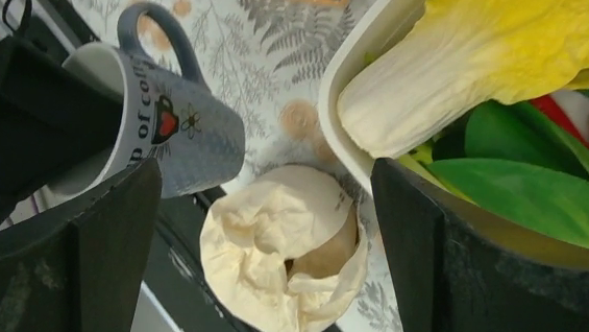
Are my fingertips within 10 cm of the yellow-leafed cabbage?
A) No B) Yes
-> A
